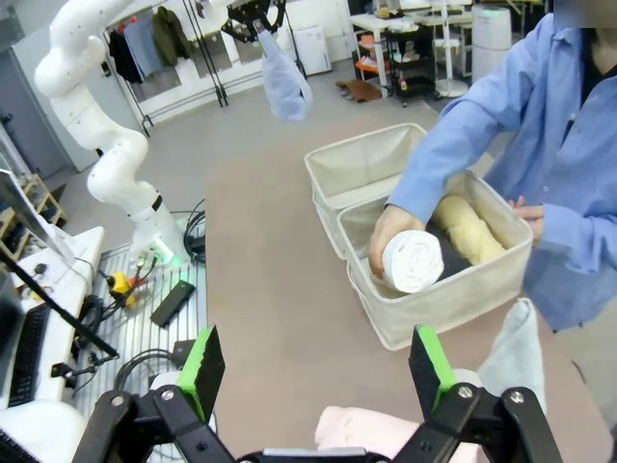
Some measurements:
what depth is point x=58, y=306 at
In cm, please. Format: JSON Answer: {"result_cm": 59.3}
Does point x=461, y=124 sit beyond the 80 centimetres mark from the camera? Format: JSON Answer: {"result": false}
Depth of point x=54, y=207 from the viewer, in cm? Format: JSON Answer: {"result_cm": 294.8}
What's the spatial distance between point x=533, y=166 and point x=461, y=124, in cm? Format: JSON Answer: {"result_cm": 18.2}
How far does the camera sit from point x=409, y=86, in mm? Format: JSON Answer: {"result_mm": 2912}
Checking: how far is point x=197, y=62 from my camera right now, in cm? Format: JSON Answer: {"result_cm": 370.3}
